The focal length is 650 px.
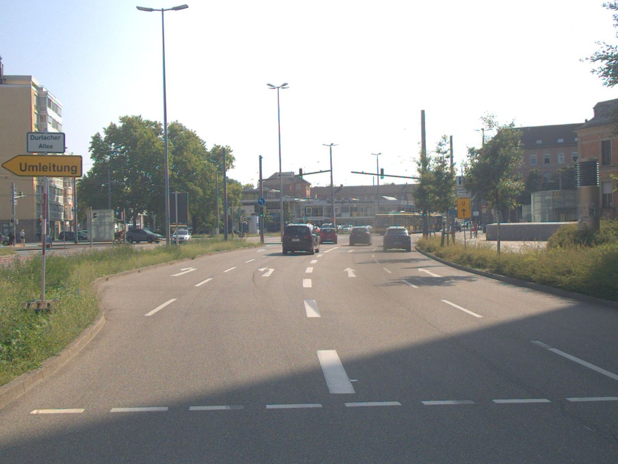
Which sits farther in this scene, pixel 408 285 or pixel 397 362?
pixel 408 285

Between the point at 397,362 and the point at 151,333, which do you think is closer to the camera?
the point at 397,362

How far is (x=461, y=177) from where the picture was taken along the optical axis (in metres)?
29.8

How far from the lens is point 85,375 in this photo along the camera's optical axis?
22.5ft

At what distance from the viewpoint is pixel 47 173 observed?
34.3 ft

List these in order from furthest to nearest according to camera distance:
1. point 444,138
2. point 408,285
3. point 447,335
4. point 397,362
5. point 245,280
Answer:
point 444,138 → point 245,280 → point 408,285 → point 447,335 → point 397,362

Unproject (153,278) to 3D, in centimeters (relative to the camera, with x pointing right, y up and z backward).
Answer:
(-483, -139, -2012)

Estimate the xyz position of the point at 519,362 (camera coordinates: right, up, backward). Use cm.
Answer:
(245, -144, -757)

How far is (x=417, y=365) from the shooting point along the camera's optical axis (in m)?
7.37

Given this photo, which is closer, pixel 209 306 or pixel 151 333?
pixel 151 333

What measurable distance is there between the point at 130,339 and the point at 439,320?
5.19 metres

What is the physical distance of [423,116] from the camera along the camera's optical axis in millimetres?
54696

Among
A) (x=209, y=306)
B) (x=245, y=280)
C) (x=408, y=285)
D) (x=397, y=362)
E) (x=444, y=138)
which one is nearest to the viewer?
(x=397, y=362)

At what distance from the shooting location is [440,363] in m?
7.46

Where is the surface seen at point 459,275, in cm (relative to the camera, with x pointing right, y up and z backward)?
(503, -137, -2167)

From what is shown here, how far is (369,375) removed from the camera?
6.91 meters

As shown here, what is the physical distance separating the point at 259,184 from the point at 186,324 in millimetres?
44347

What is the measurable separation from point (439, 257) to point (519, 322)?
2124 cm

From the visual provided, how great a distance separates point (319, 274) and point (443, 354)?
14185mm

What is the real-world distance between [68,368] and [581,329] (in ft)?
24.4

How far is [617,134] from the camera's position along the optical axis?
12.5 metres

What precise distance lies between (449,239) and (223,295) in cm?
2242

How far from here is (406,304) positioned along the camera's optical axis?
1367 centimetres
